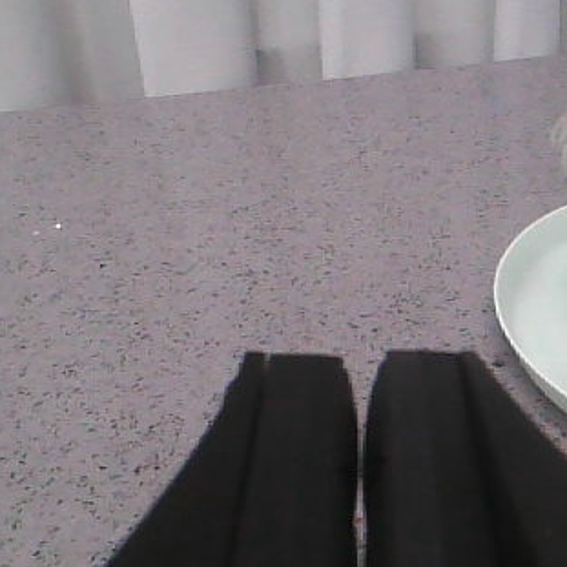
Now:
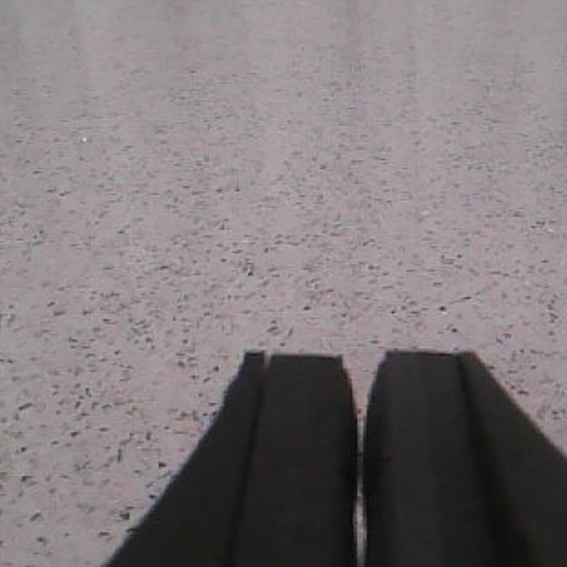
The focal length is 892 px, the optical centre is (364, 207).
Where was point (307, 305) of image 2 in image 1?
out of view
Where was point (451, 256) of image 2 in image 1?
hidden
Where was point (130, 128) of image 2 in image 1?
[42, 367]
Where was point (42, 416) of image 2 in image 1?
out of view
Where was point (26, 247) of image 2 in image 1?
out of view
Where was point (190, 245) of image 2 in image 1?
hidden
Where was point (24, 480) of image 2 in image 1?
out of view
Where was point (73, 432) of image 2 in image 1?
out of view
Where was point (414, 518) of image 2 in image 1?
on the gripper
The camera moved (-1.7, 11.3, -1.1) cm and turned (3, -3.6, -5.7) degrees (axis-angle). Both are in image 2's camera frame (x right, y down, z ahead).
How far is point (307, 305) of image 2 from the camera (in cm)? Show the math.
Same point in image 1: out of view, so can't triangulate
Estimated depth ≈ 27.1 cm
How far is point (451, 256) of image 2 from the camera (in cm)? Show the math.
Same point in image 1: hidden, so can't triangulate
Estimated depth ≈ 29.7 cm
